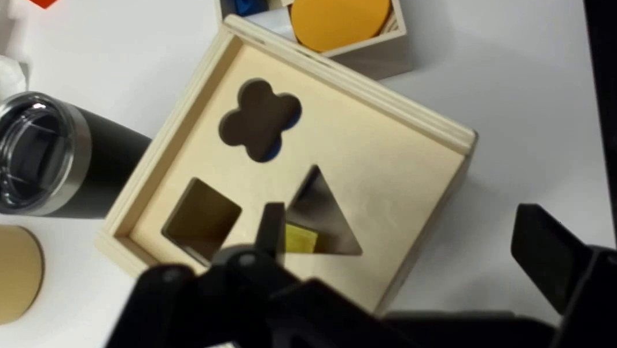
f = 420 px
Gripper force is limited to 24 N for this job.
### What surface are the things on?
A white tabletop

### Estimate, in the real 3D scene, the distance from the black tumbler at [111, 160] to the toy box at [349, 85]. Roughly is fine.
approximately 0.16 m

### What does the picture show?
A robot gripper is over a wooden shape-sorter box with cut-out holes, with a black tumbler and another box of colourful pieces nearby.

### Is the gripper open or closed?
Open

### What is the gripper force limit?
24 N

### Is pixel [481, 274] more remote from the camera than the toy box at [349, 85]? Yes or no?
yes

